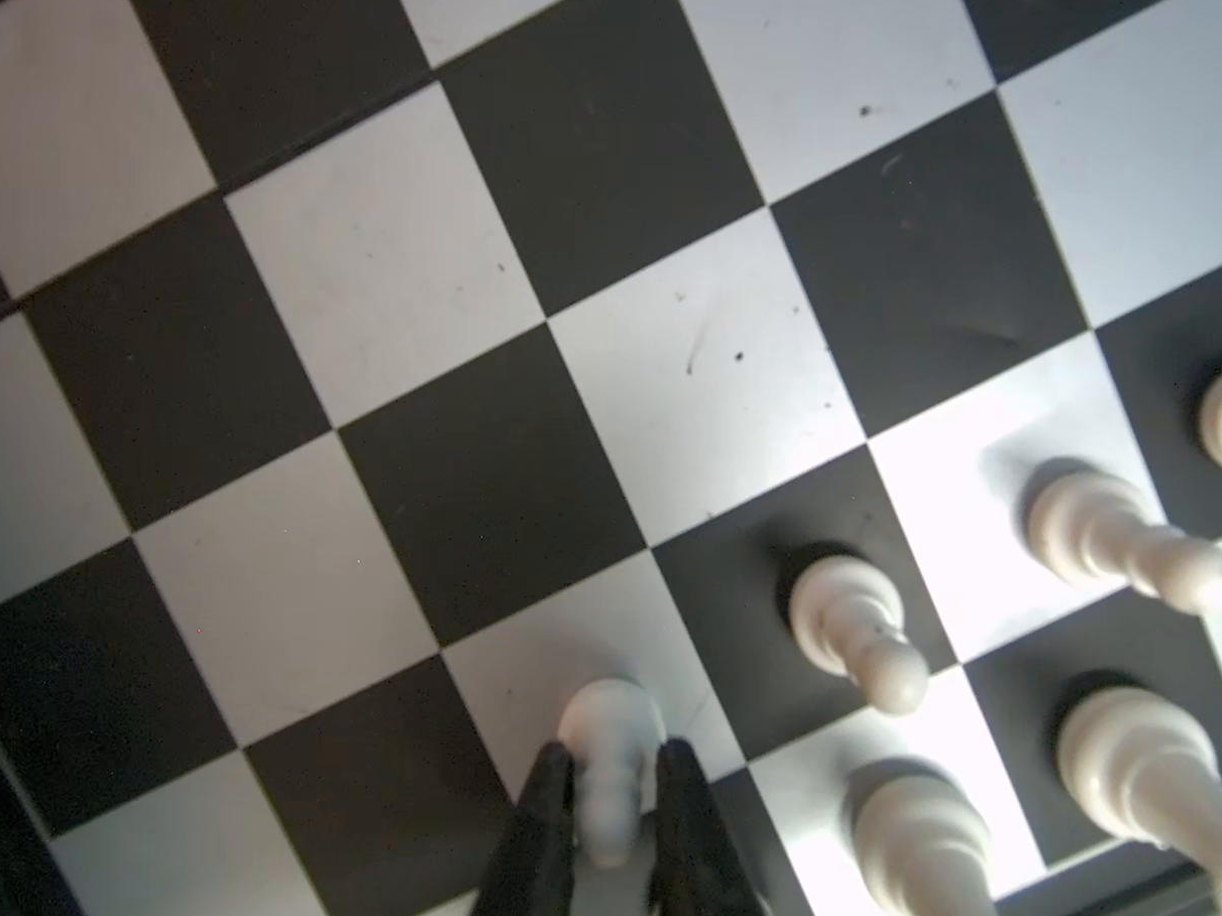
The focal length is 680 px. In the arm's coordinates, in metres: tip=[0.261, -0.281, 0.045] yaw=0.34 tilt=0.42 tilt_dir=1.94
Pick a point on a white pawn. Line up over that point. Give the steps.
White pawn: pixel (609, 723)
Spot straight below the gripper: (610, 785)
Gap right in the picture ≈ 0.000 m
Gap up in the picture ≈ 0.006 m
Picture right, in the arm's axes = (cos(yaw), sin(yaw)) = (cos(0.34), sin(0.34)) = (0.943, 0.333)
Picture up, in the arm's axes = (-sin(yaw), cos(yaw)) = (-0.333, 0.943)
Move = gap right × picture right + gap up × picture up = 0.000 × (0.943, 0.333) + 0.006 × (-0.333, 0.943) = (-0.002, 0.006) m
New position = tip + move = (0.261, -0.281) + (-0.002, 0.006) = (0.259, -0.275) m
Length of the move = √((-0.002)² + 0.006²) = 0.006 m
Already lined up (within 0.02 m)? 0.006 < 0.02, so yes
